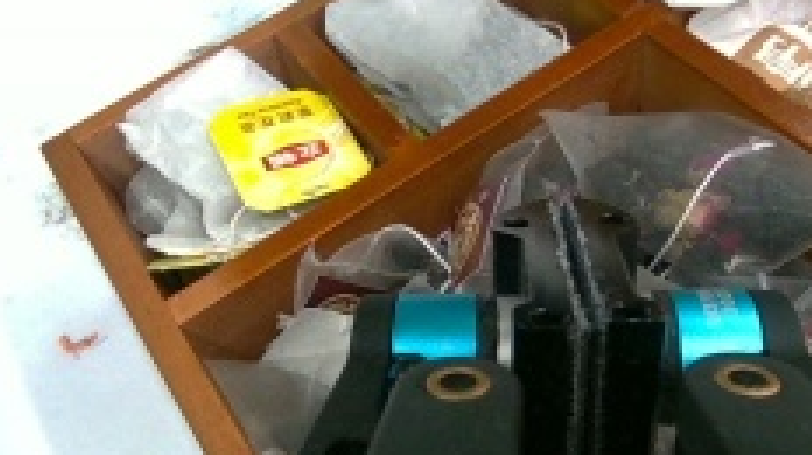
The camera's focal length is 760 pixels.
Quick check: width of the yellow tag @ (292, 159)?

Approx. 1.0 in

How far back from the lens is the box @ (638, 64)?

Approx. 6.8 in

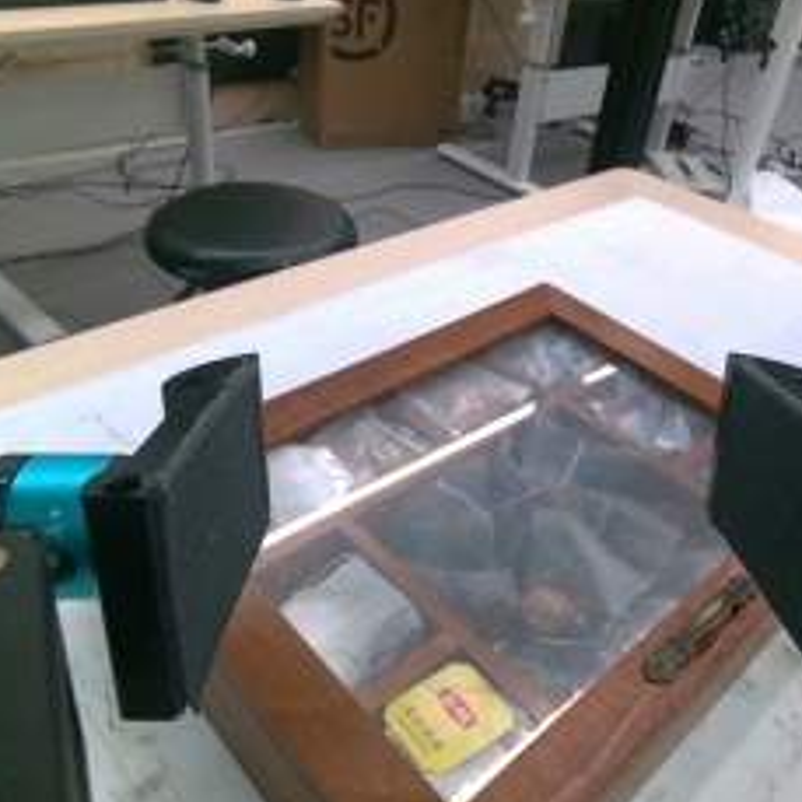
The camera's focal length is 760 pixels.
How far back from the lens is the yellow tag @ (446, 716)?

Approx. 8.8 in

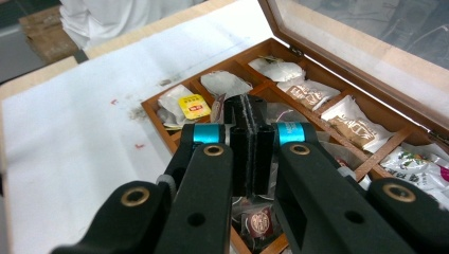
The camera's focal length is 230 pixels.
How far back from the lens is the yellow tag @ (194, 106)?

Approx. 9.7 in

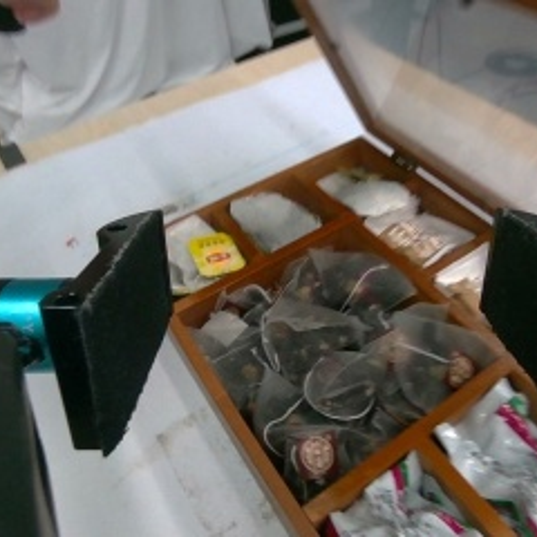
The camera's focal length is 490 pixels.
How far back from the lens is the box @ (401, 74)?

Approx. 9.5 in

